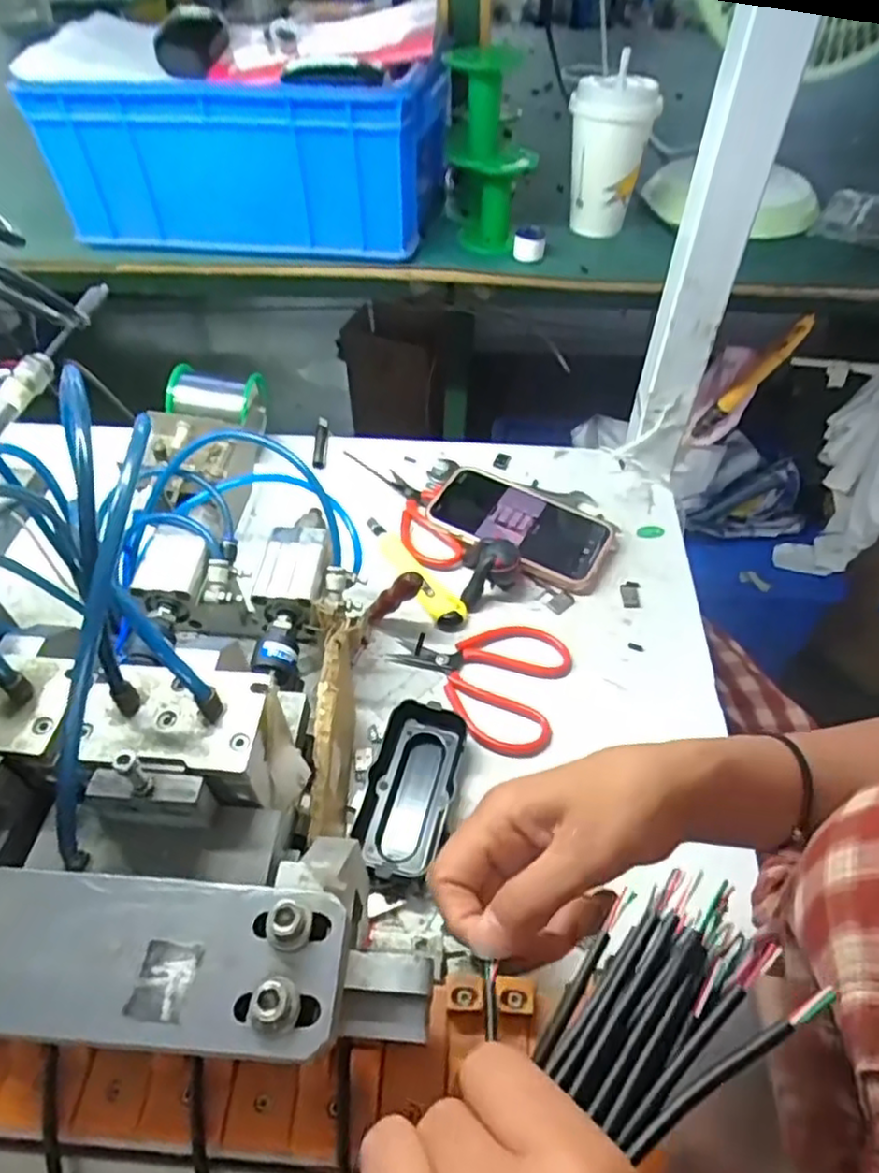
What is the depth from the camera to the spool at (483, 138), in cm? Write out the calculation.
Opposite edges: (483, 47), (499, 254)
True span parallel to the image plane ~ 19.1 cm
Span in the image = sqrt((499 - 483)**2 + (254 - 47)**2) = 208 px
Focal length ~ 670 px
Depth = focal length * true span / span in the image = 670 * 19.1 / 208 = 61.5 cm
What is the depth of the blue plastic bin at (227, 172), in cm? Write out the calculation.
Opposite edges: (35, 144), (447, 130)
True span parallel to the image plane ~ 37.6 cm
Span in the image = sqrt((447 - 35)**2 + (144 - 130)**2) = 412 px
Depth = focal length * true span / span in the image = 670 * 37.6 / 412 = 61.1 cm
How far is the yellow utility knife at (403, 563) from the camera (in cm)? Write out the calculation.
Opposite edges: (367, 523), (464, 621)
True span parallel to the image plane ~ 11.4 cm
Span in the image = sqrt((464 - 367)**2 + (621 - 523)**2) = 138 px
Depth = focal length * true span / span in the image = 670 * 11.4 / 138 = 55.3 cm
